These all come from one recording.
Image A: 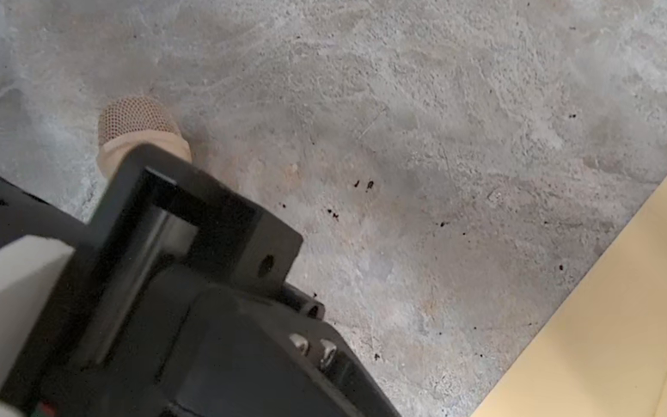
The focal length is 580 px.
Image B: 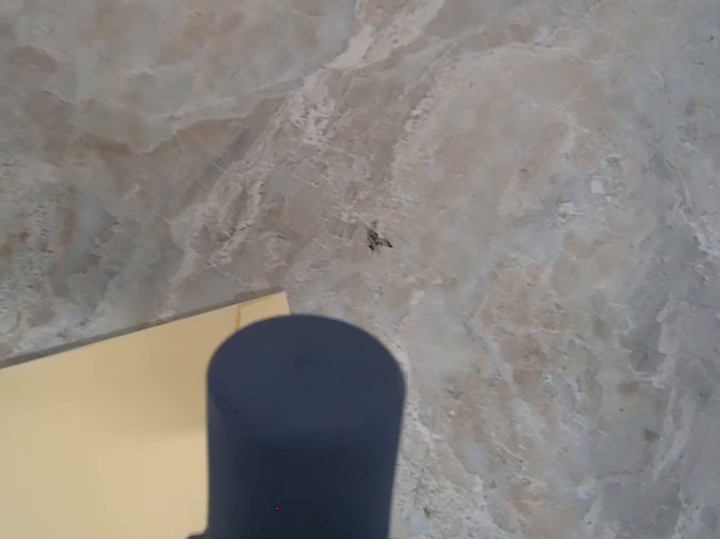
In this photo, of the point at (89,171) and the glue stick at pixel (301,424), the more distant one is the point at (89,171).
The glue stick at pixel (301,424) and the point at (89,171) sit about 0.160m from each other.
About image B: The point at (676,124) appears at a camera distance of 0.252m.
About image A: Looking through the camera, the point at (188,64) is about 0.423m away.
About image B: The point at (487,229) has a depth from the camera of 0.227m.
